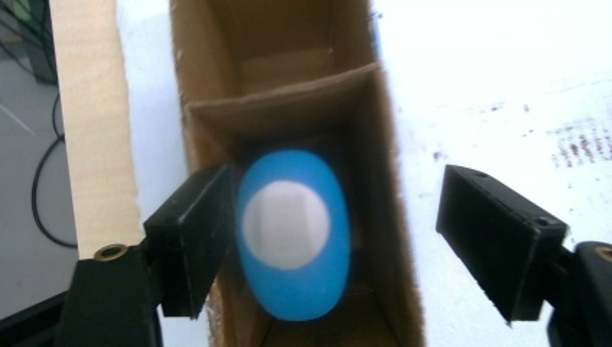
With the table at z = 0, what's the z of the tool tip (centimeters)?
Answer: approximately 19.8 centimeters
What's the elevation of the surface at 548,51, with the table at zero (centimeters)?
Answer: approximately 0.0 centimeters
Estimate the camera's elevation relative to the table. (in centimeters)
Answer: approximately 31.2 centimeters
